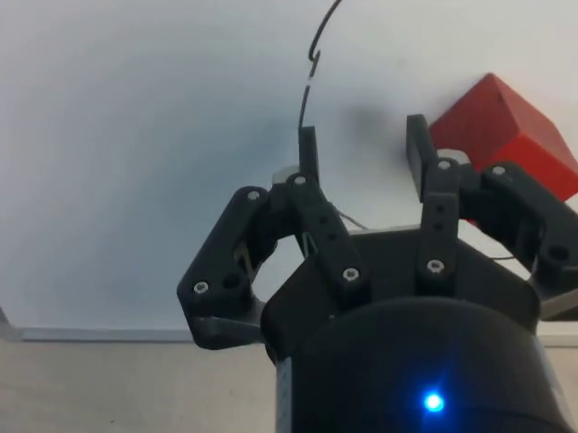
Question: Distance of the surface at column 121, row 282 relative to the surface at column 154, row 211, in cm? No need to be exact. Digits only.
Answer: 8

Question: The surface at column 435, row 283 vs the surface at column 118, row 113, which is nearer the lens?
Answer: surface at column 435, row 283

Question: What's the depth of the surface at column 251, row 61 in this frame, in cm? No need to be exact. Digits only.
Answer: 27

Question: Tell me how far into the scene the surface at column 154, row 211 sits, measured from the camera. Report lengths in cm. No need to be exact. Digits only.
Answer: 34

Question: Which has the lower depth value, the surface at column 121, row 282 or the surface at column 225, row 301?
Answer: surface at column 225, row 301

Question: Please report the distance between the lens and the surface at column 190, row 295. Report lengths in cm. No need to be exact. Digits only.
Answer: 16

